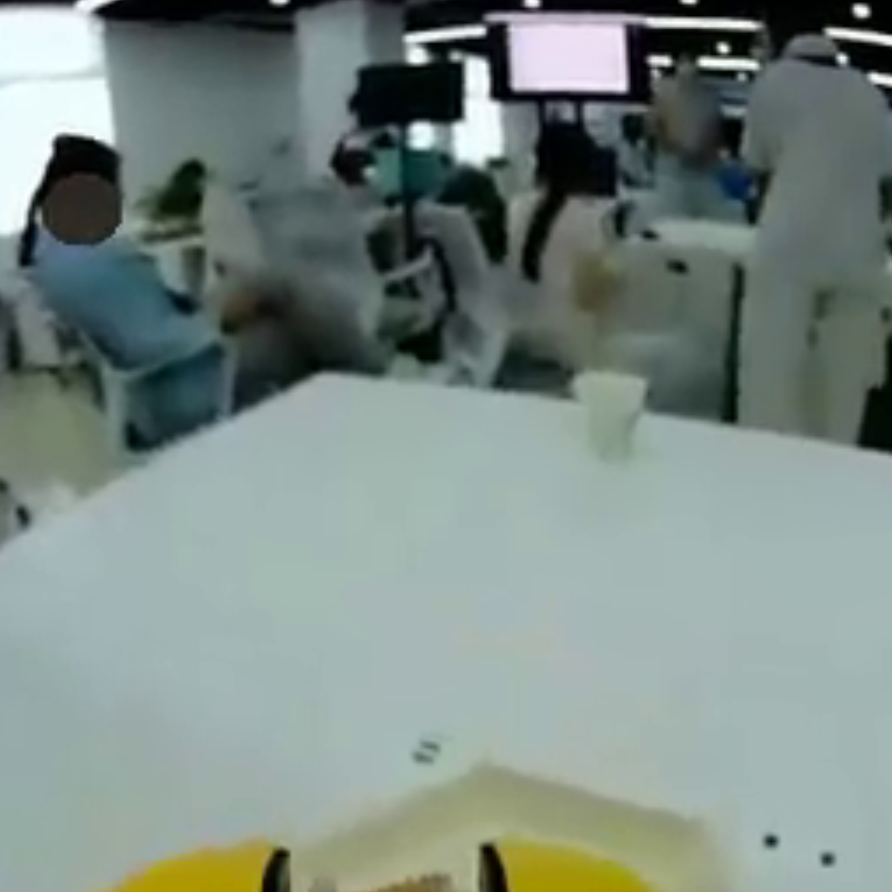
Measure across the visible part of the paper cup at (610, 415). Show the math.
Physical size: about 9.0 cm
Endpoints: (610, 372), (610, 459)
Size in pixels = 459 - 372 = 87 px
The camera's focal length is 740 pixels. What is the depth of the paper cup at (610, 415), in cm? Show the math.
Depth = focal length * physical size / size in pixels = 740 * 9.0 / 87 = 76.6 cm
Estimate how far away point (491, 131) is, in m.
5.036
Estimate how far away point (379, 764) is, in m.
0.399
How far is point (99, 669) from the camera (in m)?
0.488
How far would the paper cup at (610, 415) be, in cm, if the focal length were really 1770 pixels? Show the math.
Depth = focal length * physical size / size in pixels = 1770 * 9.0 / 87 = 183.1 cm
